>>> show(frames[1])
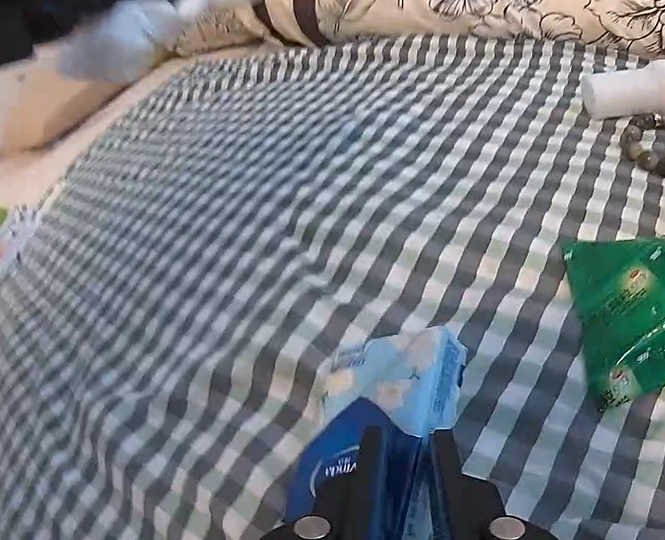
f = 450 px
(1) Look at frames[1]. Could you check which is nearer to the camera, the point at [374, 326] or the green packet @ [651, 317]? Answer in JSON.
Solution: {"value": "green packet @ [651, 317]"}
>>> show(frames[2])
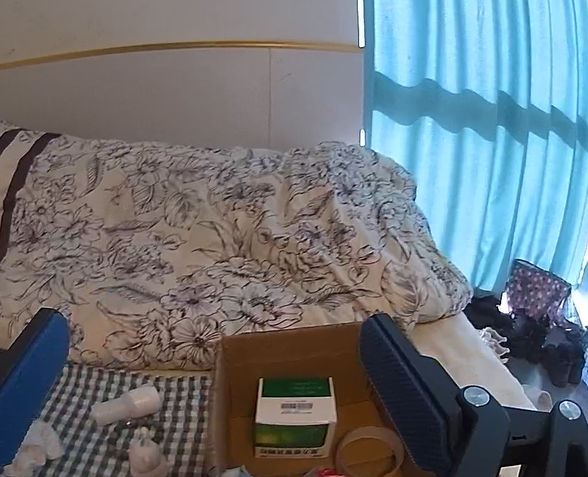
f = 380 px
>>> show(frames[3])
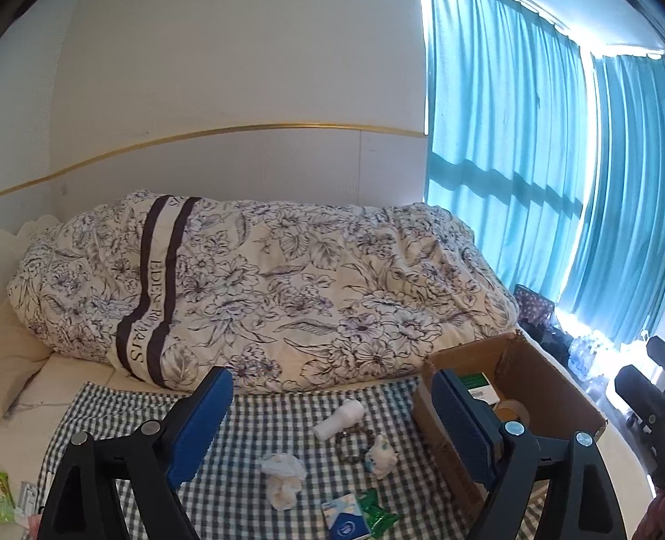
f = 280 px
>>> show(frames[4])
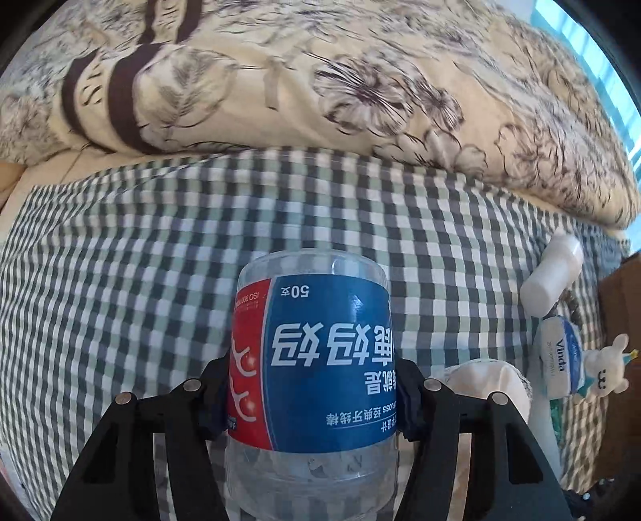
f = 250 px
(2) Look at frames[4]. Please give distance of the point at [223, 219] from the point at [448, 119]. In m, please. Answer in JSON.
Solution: {"value_m": 0.179}
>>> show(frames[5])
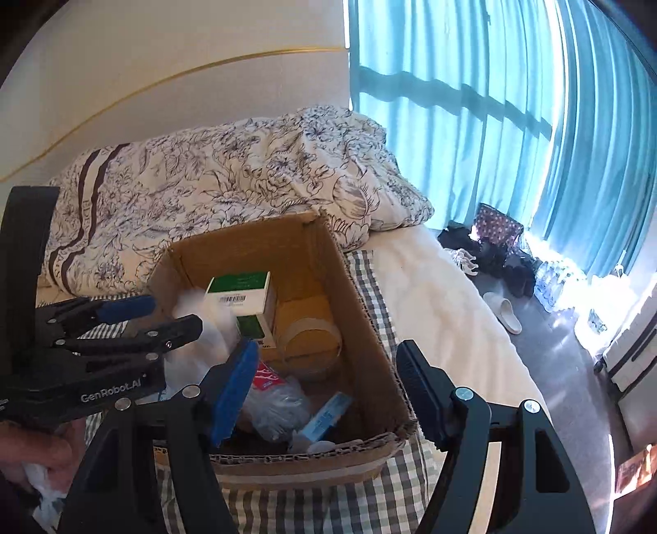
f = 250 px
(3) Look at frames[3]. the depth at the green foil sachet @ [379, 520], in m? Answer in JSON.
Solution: {"value_m": 0.268}
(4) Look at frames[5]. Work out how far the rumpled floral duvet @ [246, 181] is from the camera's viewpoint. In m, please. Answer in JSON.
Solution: {"value_m": 0.546}
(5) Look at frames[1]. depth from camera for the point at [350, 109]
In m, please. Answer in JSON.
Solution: {"value_m": 0.355}
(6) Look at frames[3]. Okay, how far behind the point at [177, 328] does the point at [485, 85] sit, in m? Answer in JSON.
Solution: {"value_m": 0.555}
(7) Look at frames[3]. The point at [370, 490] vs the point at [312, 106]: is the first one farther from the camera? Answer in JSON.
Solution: {"value": false}
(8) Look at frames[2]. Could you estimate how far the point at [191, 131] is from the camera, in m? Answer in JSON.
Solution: {"value_m": 1.239}
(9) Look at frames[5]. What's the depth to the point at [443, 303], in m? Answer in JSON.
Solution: {"value_m": 0.380}
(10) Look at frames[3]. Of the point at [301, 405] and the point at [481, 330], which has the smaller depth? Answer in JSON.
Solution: {"value": "point at [301, 405]"}
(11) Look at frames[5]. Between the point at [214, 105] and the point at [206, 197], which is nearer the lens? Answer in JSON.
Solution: {"value": "point at [206, 197]"}
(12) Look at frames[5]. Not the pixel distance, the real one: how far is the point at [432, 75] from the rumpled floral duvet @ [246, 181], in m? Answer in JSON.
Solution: {"value_m": 1.164}
